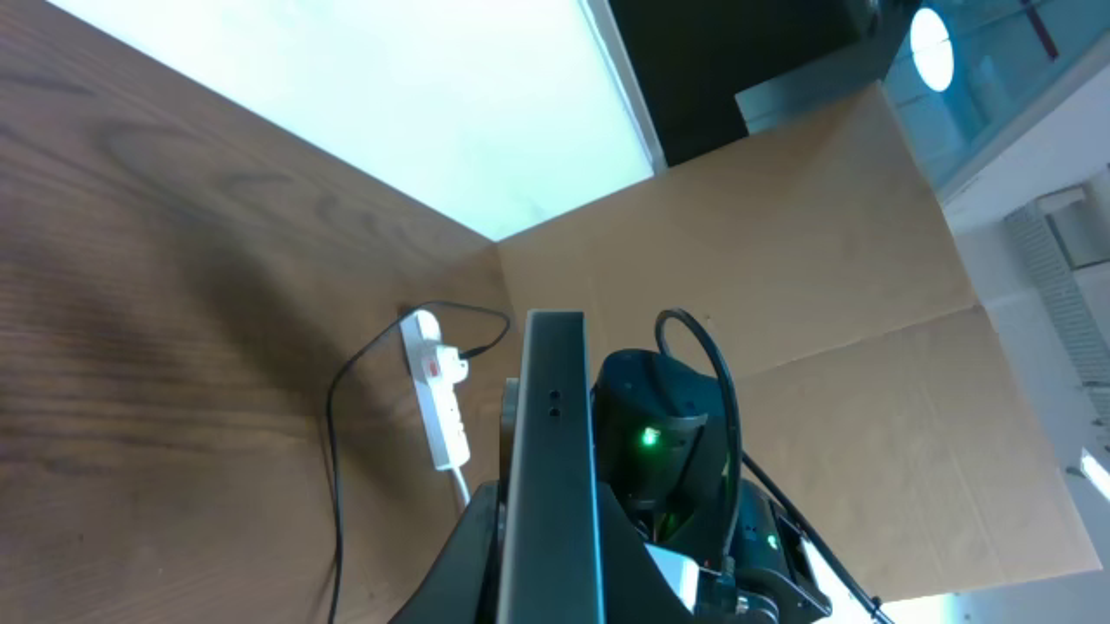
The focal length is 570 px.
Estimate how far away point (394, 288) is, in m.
0.753
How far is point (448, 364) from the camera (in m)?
0.699
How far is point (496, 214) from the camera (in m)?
1.034
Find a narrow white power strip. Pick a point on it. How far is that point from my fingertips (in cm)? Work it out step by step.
Where the fingertips would meet: at (553, 512), depth ≈ 9.5 cm
Narrow white power strip: at (437, 370), depth ≈ 69.1 cm
Forward = object depth − fingertip depth = 69.1 − 9.5 = 59.6 cm
Right of the fingertips ≈ -14.8 cm
Down from the fingertips ≈ 3.6 cm
Straight-line distance = √(forward² + right² + down²) = √(59.6² + (-14.8)² + 3.6²) = 61.5 cm
